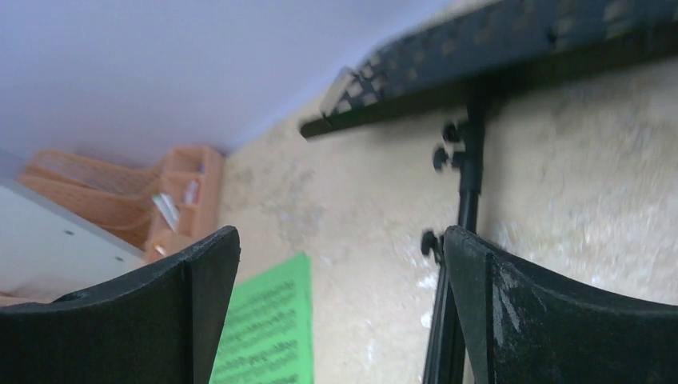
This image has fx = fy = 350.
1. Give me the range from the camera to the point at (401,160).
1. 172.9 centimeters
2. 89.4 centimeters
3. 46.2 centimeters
3
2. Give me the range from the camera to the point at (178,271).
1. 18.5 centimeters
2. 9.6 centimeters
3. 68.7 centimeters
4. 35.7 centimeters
2
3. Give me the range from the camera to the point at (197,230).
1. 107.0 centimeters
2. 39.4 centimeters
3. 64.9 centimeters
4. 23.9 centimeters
3
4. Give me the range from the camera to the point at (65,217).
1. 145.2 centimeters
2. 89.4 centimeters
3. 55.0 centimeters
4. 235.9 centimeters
3
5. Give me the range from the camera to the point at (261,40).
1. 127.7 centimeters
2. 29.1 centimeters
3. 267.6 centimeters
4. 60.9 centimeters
4
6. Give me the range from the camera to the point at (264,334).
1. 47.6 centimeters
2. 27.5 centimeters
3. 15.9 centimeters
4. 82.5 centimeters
1
